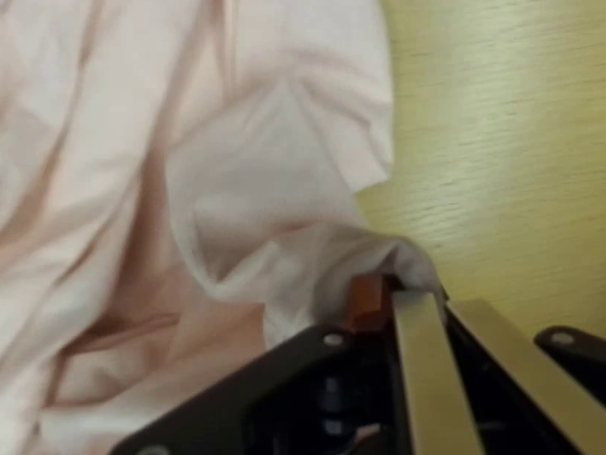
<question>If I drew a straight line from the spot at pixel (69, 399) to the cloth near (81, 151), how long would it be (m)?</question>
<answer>Roughly 0.096 metres</answer>
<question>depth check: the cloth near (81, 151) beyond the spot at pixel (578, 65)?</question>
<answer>No</answer>
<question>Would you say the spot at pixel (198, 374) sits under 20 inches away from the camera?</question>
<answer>Yes</answer>
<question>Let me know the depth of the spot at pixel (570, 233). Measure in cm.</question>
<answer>Roughly 28.3 centimetres</answer>
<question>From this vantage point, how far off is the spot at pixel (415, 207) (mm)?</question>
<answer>Roughly 260 millimetres</answer>
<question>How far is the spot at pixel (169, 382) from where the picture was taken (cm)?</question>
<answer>Roughly 20.2 centimetres</answer>
